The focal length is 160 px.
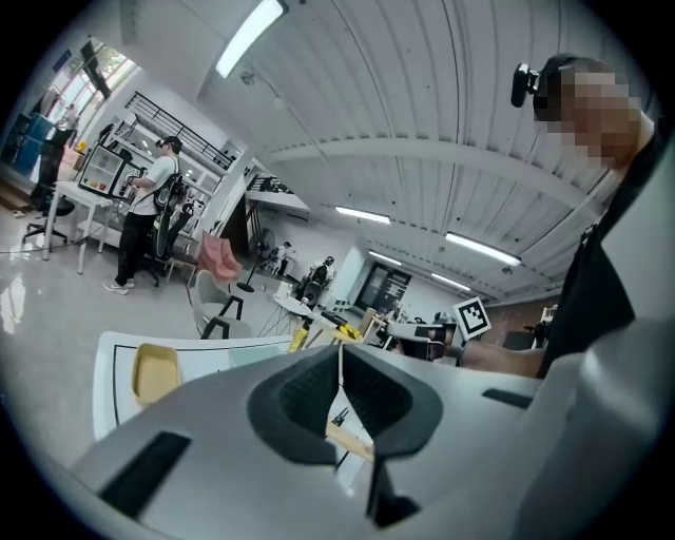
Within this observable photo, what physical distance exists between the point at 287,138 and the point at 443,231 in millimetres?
3322

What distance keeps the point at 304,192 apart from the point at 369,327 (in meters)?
3.711

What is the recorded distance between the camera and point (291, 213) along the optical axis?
17.997ft

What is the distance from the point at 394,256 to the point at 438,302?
2320 mm

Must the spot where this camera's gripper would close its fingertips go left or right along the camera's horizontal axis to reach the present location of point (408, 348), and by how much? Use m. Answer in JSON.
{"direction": "right", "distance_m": 0.134}

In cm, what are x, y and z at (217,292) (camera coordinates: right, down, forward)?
(-97.6, 19.3, 109.9)

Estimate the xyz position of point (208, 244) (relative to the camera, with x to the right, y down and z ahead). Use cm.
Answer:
(-205.4, -39.0, 208.4)

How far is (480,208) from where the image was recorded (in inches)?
65.86

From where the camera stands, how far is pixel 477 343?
0.703 feet

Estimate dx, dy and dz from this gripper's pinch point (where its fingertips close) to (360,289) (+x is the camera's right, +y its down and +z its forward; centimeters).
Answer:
(75.6, 68.5, 548.9)

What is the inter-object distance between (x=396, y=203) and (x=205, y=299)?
10.117 feet

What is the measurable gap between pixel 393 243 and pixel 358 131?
3516 millimetres

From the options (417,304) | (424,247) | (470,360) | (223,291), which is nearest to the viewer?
(470,360)

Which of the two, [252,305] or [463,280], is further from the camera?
[463,280]

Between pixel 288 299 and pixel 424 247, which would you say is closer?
pixel 288 299

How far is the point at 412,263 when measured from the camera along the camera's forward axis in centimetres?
488.4

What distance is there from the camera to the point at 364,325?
3317 mm

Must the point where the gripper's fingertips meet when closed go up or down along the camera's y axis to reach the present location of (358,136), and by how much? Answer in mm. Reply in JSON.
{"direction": "up", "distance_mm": 1752}

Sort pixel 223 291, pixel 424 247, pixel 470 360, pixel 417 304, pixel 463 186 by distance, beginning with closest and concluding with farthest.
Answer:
pixel 470 360 → pixel 223 291 → pixel 463 186 → pixel 424 247 → pixel 417 304

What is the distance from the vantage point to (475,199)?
5.302ft

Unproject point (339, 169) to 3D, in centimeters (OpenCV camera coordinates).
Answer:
(0.7, -180.8, 260.8)

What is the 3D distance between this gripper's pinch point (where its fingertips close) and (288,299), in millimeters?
1713

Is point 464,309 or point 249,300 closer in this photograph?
point 464,309

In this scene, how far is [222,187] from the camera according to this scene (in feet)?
7.535

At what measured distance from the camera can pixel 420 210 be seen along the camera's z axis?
2.563 meters

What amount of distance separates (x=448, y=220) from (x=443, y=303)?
3918 millimetres

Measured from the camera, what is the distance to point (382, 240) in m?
4.973
